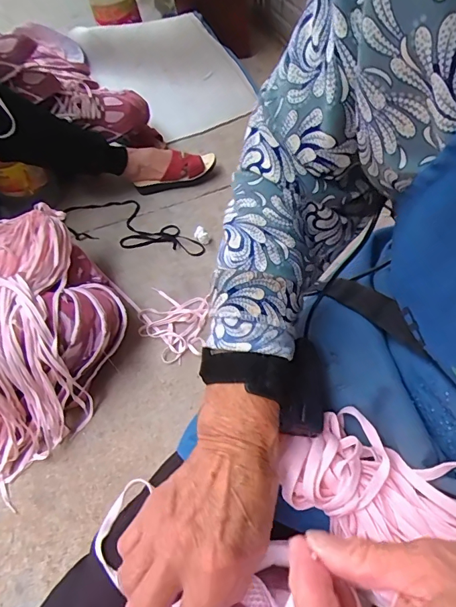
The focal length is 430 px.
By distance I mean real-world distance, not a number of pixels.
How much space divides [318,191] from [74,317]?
0.550m

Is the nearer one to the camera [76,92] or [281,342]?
[281,342]

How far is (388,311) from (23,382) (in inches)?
23.59

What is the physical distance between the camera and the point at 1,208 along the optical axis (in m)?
1.200

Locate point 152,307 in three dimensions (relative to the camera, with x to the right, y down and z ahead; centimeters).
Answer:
(-16.6, 1.0, 93.8)

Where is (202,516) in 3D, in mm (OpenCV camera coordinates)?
(-15, 126, 252)

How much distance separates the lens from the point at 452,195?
0.213m

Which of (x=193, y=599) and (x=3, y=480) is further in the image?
(x=3, y=480)

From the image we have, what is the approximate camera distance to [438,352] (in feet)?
0.913

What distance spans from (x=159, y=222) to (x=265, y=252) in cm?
86.2

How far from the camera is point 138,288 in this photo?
0.982 m

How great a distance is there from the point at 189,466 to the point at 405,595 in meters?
0.144

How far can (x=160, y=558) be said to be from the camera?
0.804 ft

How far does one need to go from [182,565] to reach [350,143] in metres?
0.269

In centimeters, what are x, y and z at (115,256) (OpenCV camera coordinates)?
(-28.5, -11.9, 107.2)

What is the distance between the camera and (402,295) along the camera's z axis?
0.299m

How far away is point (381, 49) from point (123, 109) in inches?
41.32

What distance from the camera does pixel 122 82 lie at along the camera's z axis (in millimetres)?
1577

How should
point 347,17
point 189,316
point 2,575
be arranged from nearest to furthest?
point 347,17 < point 2,575 < point 189,316

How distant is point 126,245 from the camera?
42.57 inches

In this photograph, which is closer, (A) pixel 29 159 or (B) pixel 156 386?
(B) pixel 156 386

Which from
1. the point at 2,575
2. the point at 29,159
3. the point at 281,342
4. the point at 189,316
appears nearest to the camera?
the point at 281,342

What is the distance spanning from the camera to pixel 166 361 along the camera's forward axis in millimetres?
847
